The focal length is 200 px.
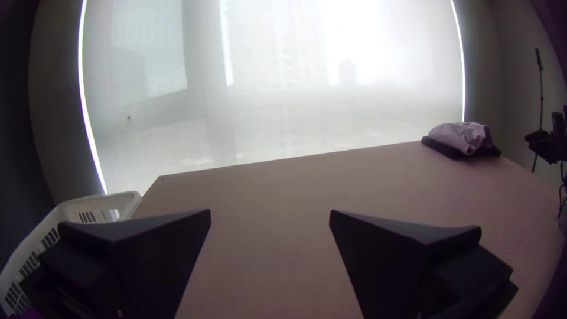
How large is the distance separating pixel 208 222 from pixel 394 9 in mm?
972

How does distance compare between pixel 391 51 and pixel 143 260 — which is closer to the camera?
pixel 143 260

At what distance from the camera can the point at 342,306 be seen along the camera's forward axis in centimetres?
15.3

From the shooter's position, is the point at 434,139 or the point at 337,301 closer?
the point at 337,301

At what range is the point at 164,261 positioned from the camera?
0.06m

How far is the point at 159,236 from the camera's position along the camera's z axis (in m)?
0.06

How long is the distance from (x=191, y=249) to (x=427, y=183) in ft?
1.45

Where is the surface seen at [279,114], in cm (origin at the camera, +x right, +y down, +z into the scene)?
(3.2, -15.9, 65.4)

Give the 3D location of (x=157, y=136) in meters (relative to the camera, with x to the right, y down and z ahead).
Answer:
(-0.382, -0.094, 0.622)

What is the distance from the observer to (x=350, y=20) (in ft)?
1.83

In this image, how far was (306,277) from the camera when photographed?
195mm

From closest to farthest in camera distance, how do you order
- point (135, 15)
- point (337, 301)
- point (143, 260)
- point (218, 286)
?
point (143, 260) < point (337, 301) < point (218, 286) < point (135, 15)

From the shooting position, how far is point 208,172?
18.96 inches

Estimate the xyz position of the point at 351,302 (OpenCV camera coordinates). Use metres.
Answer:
(0.081, 0.137, 0.155)

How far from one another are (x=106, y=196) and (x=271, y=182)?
447 millimetres

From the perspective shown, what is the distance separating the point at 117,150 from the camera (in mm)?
618

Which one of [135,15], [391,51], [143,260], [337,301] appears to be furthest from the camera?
[391,51]

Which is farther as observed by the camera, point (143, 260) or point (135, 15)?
point (135, 15)

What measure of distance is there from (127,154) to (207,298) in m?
0.67

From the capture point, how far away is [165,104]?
1.939 feet

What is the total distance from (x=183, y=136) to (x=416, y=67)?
980 millimetres

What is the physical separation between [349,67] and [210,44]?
1.564 feet

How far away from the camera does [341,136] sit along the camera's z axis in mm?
708
